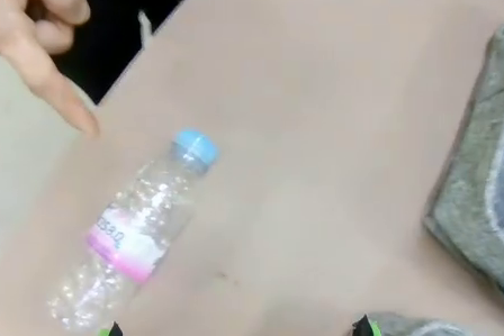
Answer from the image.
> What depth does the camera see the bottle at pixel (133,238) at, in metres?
About 0.271 metres from the camera.
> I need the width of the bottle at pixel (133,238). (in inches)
I'd estimate 2.1 inches.
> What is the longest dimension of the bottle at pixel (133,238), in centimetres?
It measures roughly 17.0 centimetres.
